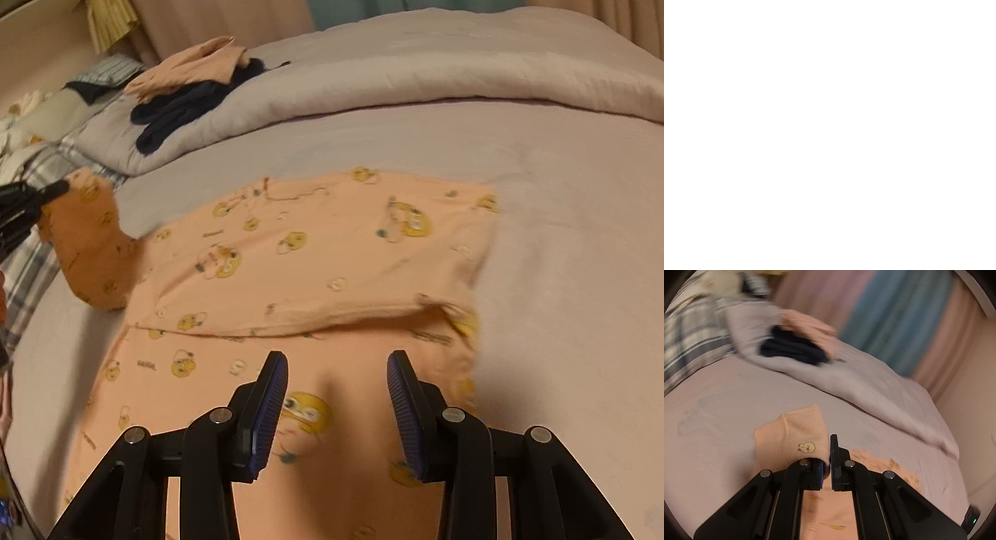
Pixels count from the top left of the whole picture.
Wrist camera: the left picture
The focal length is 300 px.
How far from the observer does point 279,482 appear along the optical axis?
141mm

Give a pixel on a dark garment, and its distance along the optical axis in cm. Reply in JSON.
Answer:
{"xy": [177, 112], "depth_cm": 49.2}

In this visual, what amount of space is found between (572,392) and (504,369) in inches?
1.86

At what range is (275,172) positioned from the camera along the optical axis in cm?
37.5

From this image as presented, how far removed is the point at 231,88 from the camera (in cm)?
49.2

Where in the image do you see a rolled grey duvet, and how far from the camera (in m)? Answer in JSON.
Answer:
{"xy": [439, 79], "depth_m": 0.348}

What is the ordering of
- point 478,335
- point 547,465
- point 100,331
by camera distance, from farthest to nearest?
point 100,331 > point 478,335 > point 547,465

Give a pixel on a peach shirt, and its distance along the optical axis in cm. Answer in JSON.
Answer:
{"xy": [323, 260], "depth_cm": 23.3}

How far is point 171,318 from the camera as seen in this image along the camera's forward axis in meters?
0.256

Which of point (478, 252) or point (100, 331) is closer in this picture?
point (478, 252)

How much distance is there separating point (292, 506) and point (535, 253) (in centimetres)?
22.0

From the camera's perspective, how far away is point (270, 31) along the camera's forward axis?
938 mm

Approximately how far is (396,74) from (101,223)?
43.2cm

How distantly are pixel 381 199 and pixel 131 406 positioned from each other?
0.971 feet

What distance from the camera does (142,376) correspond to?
0.226 meters

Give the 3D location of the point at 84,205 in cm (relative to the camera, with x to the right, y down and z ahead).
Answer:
(-25.9, -7.1, 23.2)

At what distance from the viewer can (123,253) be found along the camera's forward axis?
0.296 metres

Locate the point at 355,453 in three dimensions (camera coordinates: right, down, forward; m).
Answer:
(0.013, 0.099, 0.143)

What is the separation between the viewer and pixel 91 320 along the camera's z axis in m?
0.310

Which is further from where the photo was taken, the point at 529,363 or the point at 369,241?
the point at 369,241

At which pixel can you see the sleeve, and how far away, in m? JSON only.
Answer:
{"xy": [93, 250], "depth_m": 0.252}
